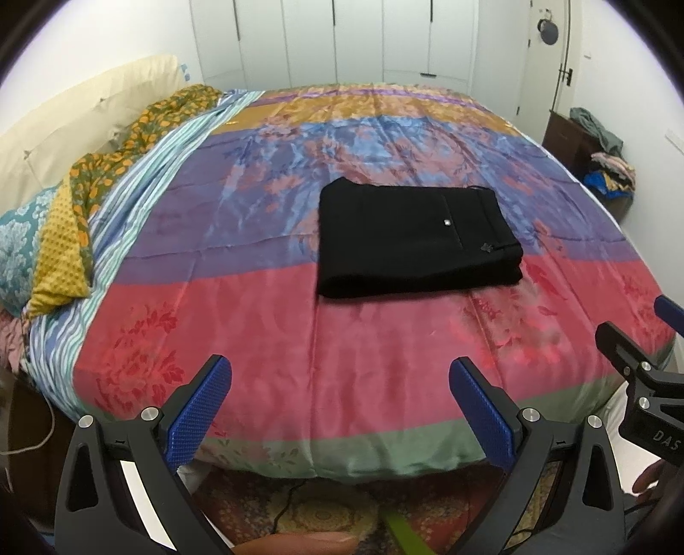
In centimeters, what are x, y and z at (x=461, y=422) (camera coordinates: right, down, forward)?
(12.8, 14.8, 22.3)

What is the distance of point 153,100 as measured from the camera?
81.5 cm

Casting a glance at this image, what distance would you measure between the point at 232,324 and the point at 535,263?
0.477m

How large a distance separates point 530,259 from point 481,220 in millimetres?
118

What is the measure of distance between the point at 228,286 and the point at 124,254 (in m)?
0.300

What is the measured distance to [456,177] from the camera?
505mm

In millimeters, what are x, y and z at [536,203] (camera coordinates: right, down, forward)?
(447, -175, 447)

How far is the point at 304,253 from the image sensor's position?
15.55 inches

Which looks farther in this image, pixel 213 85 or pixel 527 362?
pixel 213 85

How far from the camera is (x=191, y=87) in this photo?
37.02 inches

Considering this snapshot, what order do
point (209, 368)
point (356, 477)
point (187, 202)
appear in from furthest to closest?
point (187, 202) → point (356, 477) → point (209, 368)

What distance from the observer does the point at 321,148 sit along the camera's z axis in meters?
0.609

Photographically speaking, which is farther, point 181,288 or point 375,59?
point 375,59

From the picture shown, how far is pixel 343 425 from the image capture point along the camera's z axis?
23.2 cm

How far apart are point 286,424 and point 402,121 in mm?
866

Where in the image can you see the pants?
[417, 239]

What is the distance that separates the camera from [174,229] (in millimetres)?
448

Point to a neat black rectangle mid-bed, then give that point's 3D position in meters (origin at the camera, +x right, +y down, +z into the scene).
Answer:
(265, 342), at (-0.086, 0.073, 0.298)

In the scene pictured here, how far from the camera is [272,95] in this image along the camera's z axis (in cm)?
109.6
